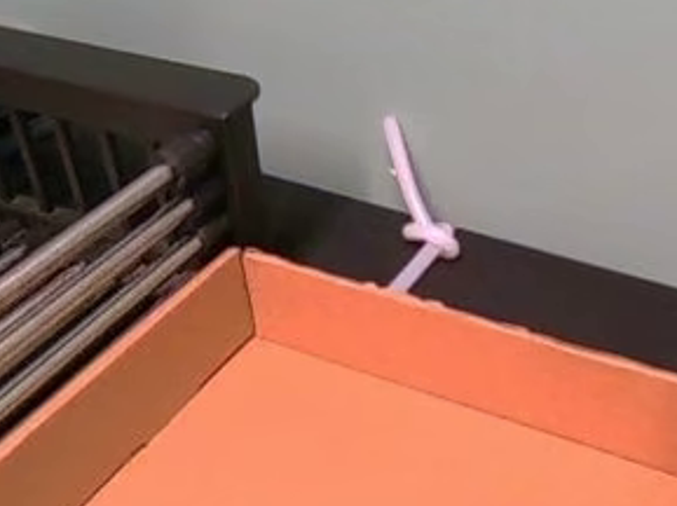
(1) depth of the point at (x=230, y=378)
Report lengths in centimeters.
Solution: about 34.5 cm
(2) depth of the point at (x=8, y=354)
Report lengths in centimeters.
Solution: about 27.3 cm
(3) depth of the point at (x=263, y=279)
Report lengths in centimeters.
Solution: about 34.4 cm
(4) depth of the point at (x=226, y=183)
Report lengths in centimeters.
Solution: about 34.1 cm
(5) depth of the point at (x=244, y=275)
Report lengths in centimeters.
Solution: about 34.8 cm
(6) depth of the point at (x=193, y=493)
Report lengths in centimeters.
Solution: about 29.9 cm
